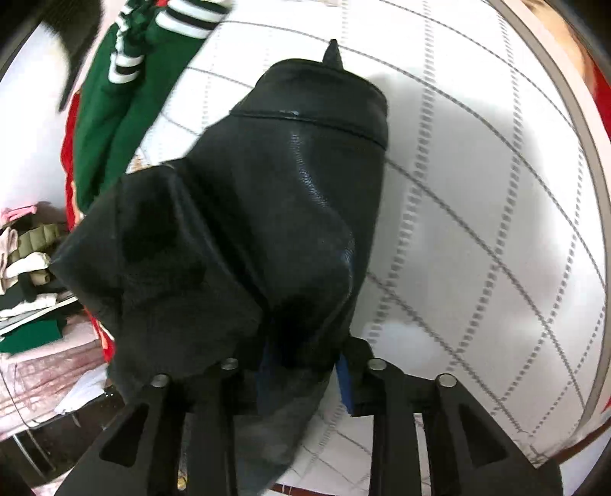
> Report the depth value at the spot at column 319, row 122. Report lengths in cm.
It's roughly 7.4 centimetres from the lens.
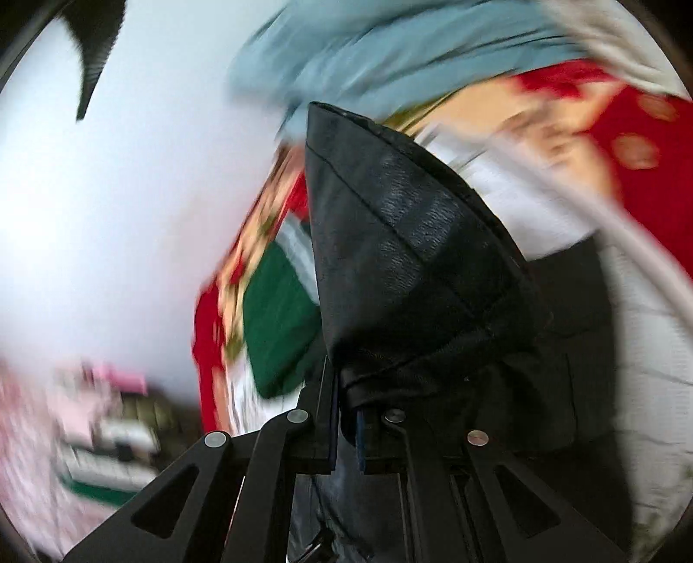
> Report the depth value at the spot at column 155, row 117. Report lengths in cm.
It's roughly 58.8 centimetres from the lens.
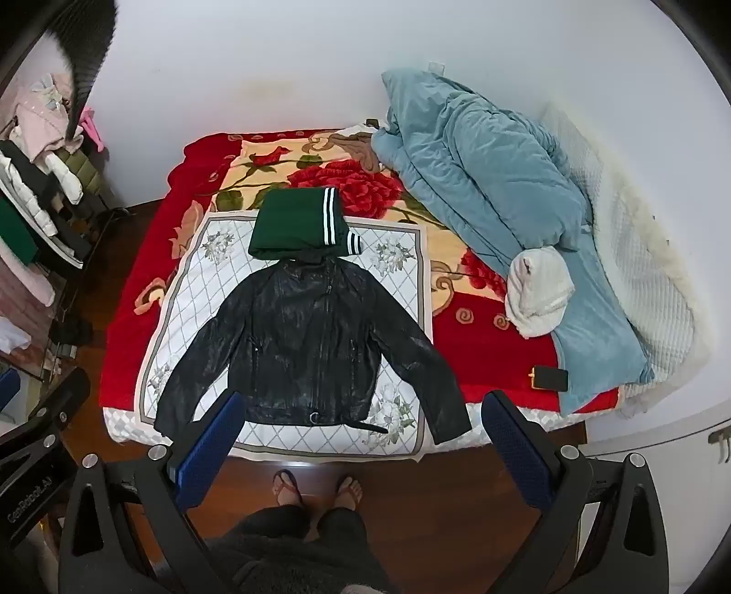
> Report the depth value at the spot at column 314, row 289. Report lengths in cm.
It's roughly 77.9 centimetres from the lens.
